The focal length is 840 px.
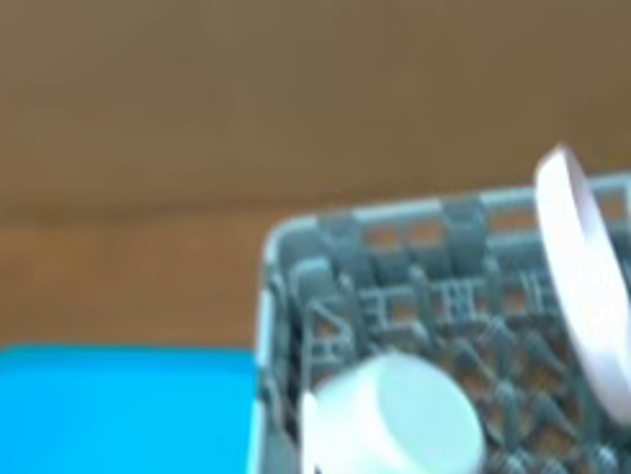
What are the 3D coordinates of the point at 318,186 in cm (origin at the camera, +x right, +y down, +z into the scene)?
(0.2, -4.6, 81.1)

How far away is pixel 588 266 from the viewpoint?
461 millimetres

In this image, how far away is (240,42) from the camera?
703mm

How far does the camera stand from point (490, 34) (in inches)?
26.09

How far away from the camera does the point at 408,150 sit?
0.761 m

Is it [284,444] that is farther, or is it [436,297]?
[436,297]

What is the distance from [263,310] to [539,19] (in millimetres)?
301

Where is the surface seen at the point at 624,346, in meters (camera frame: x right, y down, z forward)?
(0.174, 0.062, 0.469)

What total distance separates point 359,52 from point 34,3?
0.271 metres

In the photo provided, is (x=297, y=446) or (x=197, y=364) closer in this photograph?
(x=297, y=446)

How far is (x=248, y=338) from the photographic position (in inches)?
28.49

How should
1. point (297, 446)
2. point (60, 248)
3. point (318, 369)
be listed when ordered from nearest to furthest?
1. point (297, 446)
2. point (318, 369)
3. point (60, 248)

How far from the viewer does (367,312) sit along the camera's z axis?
681mm

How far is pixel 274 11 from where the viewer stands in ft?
2.222

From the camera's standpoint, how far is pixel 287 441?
0.574 m

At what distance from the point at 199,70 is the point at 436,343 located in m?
0.307

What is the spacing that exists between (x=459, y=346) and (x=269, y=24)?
0.297 meters

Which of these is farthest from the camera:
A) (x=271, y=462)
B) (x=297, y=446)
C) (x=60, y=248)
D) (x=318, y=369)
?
(x=60, y=248)

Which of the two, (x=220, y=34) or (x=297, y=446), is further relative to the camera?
(x=220, y=34)

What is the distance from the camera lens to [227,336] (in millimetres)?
732

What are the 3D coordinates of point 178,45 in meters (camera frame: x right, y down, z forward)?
(-0.114, -0.158, 0.714)

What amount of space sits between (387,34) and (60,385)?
1.339 feet

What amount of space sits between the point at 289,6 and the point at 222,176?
20.5cm
